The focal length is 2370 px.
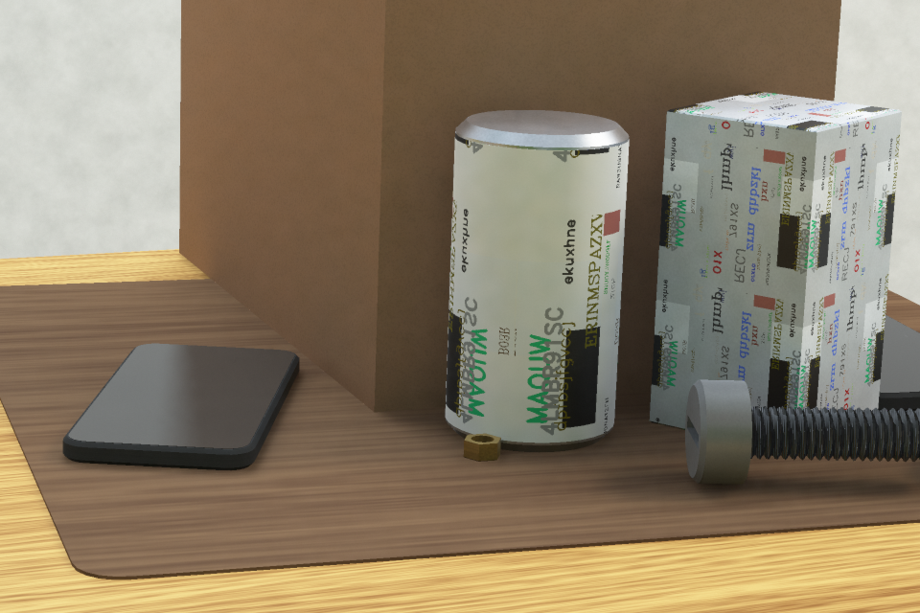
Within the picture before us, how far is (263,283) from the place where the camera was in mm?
1079

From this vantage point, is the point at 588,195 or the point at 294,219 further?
the point at 294,219

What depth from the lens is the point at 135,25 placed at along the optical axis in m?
4.237

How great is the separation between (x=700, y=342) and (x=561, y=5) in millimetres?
143

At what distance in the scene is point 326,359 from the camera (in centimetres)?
99.9

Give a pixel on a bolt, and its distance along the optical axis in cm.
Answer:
(785, 433), 86.3 cm

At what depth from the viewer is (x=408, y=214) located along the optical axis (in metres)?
0.931

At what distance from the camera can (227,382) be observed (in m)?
0.950

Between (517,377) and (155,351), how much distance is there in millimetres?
182

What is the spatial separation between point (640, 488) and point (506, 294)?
3.47 inches

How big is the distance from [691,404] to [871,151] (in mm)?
130

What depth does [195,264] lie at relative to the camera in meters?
1.188

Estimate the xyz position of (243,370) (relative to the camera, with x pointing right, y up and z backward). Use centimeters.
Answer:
(-8.8, -2.6, -96.9)

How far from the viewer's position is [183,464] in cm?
86.4

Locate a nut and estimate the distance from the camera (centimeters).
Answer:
(482, 447), 88.5 centimeters

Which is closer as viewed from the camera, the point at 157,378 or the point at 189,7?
the point at 157,378

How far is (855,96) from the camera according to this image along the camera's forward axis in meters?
4.324

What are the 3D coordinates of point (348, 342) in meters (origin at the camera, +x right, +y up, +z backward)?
(-0.046, -0.015, -0.971)

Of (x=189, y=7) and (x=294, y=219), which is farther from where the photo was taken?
(x=189, y=7)
